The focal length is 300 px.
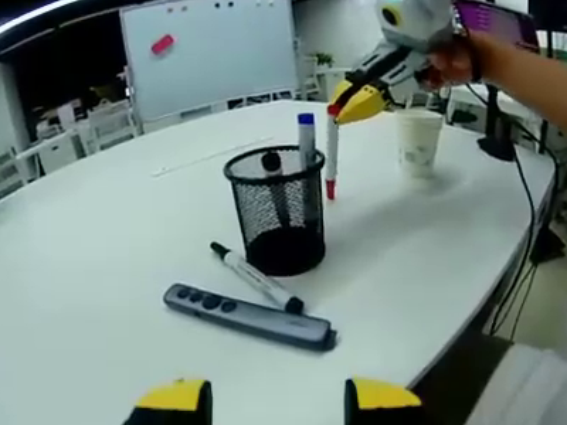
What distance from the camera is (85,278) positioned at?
29.8 centimetres

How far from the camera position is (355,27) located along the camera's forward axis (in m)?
5.014

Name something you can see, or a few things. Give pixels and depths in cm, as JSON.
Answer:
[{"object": "white oval table", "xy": [97, 275], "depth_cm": 30.0}]

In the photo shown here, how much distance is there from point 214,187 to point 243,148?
21.7 cm

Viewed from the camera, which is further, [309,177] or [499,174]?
[499,174]

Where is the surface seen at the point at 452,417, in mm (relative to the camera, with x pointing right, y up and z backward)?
(197, -227, -238)

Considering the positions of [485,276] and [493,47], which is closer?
[485,276]

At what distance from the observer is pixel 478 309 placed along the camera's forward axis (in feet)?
0.673

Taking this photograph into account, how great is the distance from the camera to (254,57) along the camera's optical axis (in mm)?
1415

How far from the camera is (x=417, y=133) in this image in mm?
388

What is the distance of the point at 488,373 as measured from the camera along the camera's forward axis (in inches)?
10.11

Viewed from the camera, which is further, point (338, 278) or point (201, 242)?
point (201, 242)

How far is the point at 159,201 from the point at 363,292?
36.2 cm

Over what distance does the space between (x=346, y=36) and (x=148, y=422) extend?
21.310 feet

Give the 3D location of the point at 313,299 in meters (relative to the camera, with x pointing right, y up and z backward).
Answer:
(0.026, -0.072, -0.241)

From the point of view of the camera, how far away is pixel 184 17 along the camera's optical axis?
1155 mm

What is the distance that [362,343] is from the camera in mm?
195

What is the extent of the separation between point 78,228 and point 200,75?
1138 millimetres
